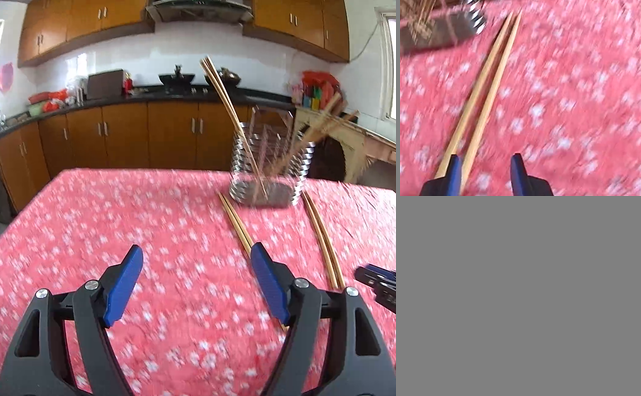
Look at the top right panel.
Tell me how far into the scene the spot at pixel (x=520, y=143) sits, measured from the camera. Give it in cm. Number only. 16.4
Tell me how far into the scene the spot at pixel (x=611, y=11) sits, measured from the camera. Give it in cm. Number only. 31.3
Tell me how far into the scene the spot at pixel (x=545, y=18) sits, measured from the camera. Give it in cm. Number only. 30.0
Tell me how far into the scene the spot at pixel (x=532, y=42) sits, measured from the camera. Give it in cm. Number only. 25.9
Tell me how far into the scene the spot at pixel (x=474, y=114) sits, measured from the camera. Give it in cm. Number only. 18.4
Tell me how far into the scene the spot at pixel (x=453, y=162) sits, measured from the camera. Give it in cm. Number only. 10.5
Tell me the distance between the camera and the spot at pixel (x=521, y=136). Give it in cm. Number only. 16.8
